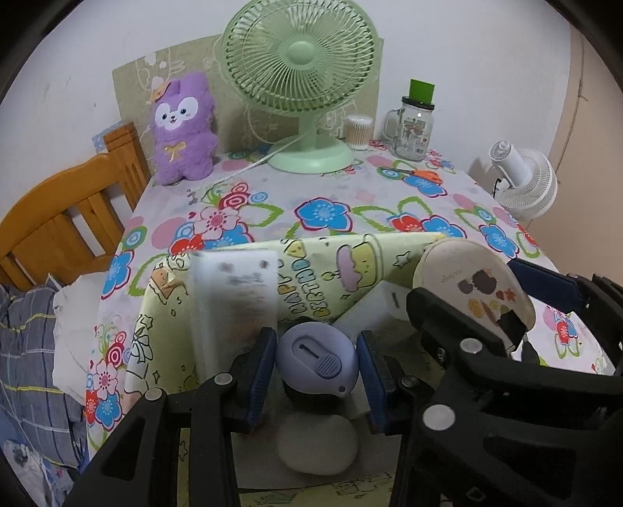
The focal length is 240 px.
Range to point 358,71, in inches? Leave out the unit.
9.5
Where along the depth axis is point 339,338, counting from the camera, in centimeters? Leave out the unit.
11.8
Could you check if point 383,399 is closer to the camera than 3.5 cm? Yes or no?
No
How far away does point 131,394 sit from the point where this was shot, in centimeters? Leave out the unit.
7.6
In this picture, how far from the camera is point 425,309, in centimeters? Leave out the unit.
9.0
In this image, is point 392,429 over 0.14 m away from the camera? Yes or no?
No
